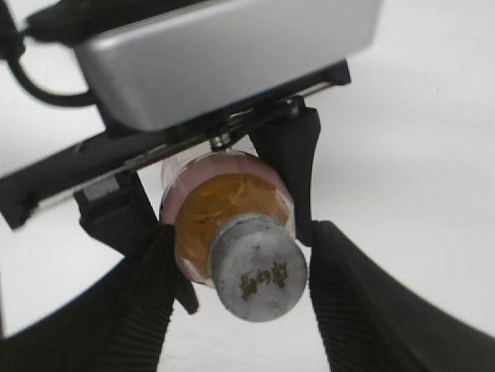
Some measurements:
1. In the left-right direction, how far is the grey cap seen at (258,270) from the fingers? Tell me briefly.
Close to 0.4 cm to the right.
